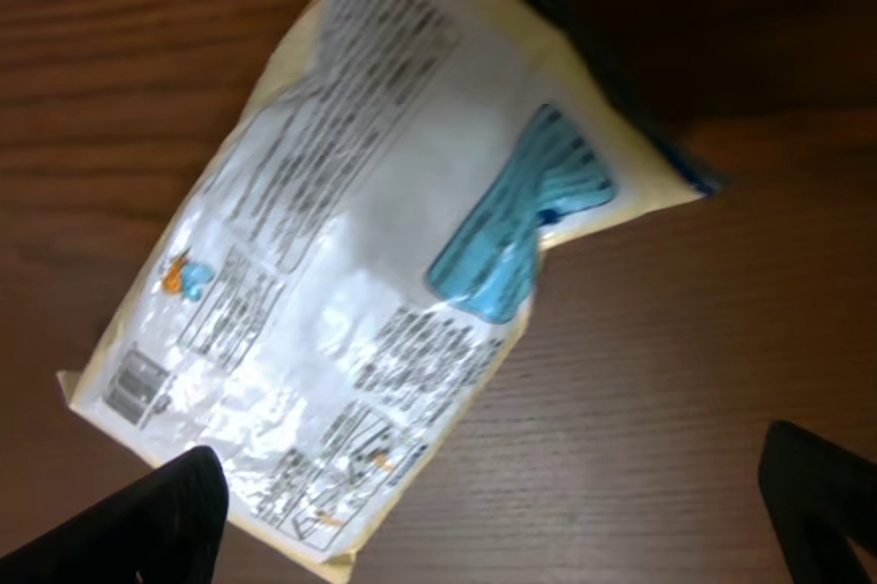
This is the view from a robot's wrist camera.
* **gripper tip distance to the barcode (inches):** 5.2
* **shift to point the gripper at the white packet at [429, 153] (inches):** left 0.5 / up 1.8
* **the white packet forward offset from fingertips along the gripper's axis (inches):** 2.7
